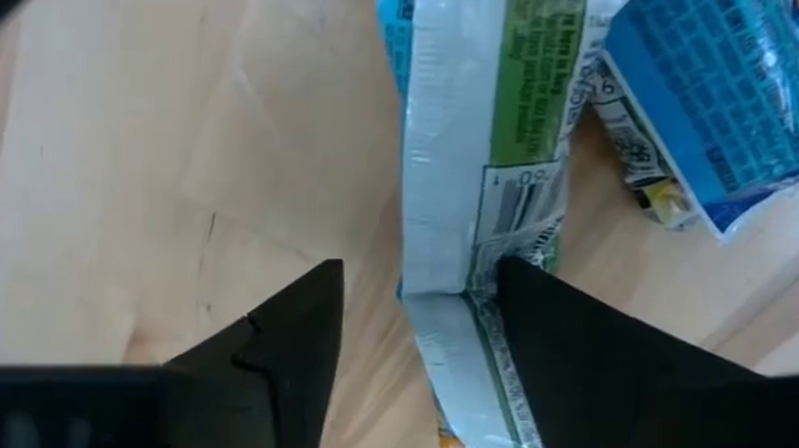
Centring the blue bar near (727, 51) horizontally in the photo means moving it to the left.
The vertical direction in the image that takes the gripper away from the granola bar near (459, 152) is down.
The side of the image the granola bar near (459, 152) must move toward to reach the blue bar near (727, 51) is the right.
the on-screen vertical direction for getting the blue bar near (727, 51) to the granola bar near (459, 152) is down
